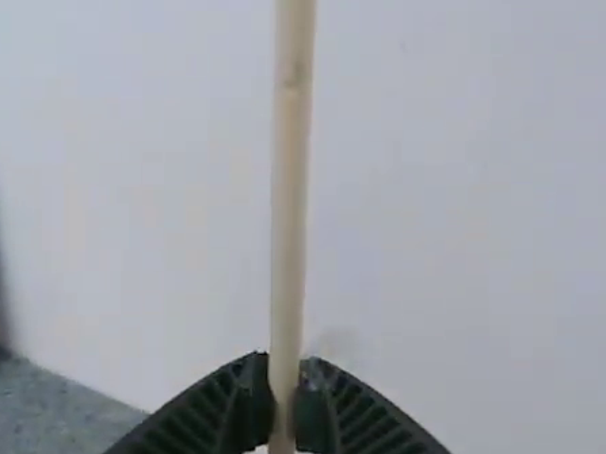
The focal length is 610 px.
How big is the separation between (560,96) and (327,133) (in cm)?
11.5

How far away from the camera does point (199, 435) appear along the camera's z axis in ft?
0.324

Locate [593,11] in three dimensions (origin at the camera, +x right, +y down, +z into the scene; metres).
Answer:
(0.120, -0.089, 0.253)

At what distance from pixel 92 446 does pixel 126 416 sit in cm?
3.3

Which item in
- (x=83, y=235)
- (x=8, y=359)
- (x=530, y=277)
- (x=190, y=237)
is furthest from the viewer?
(x=8, y=359)

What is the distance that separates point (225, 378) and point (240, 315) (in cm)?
28.5

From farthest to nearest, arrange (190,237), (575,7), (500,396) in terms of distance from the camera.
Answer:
1. (190,237)
2. (500,396)
3. (575,7)

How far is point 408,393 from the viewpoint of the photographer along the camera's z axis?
366 mm

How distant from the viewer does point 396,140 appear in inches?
12.19

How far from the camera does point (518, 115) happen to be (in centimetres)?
28.0

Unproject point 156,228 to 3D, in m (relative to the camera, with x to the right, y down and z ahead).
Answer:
(-0.095, 0.001, 0.400)

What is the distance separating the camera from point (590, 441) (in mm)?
327

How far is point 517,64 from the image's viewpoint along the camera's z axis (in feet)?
0.894

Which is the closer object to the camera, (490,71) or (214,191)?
(490,71)

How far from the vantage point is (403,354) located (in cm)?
35.8

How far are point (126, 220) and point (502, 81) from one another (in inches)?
9.92

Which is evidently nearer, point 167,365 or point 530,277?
point 530,277

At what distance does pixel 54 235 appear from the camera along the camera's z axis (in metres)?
0.441

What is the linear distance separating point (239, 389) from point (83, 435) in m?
0.374

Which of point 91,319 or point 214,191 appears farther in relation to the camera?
point 91,319

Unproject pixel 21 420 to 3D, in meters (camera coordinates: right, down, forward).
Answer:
(-0.202, 0.140, 0.446)

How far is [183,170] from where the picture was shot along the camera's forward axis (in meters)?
0.374

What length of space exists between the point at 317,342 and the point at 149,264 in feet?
0.414
